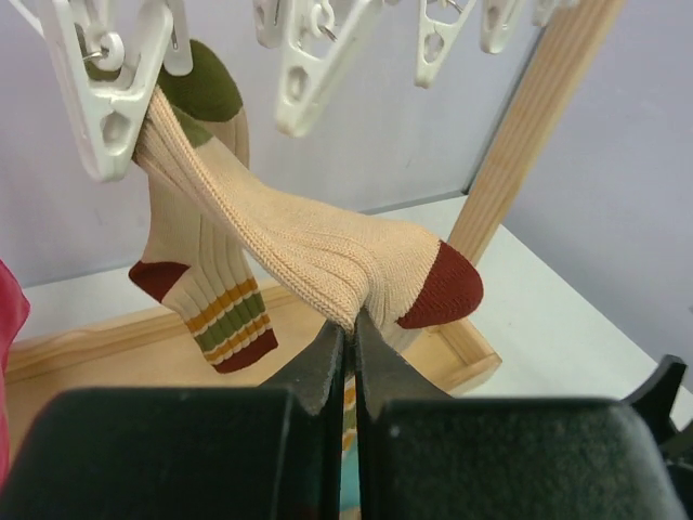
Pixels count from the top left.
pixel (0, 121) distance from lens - 43.3 centimeters
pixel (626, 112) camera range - 69.7 centimeters
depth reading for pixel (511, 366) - 62.0 centimeters
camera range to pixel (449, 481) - 3.0 centimeters
